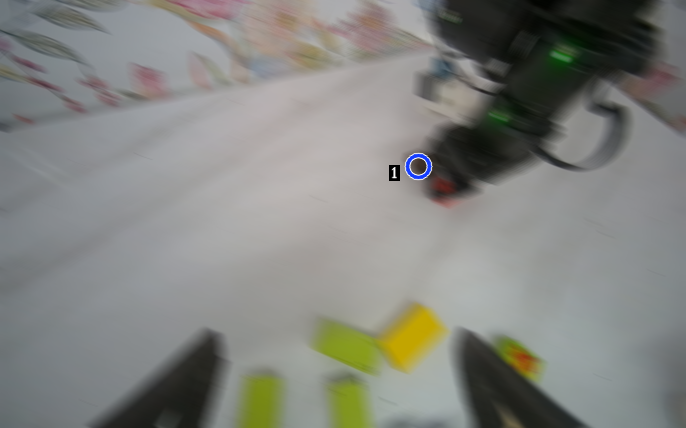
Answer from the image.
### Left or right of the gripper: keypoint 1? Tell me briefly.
Relative to my fingers, keypoint 1 is on my right.

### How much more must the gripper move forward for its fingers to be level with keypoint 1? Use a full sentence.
The forward distance from the fingertips along the gripper's pointing direction to keypoint 1 is 11.0 inches.

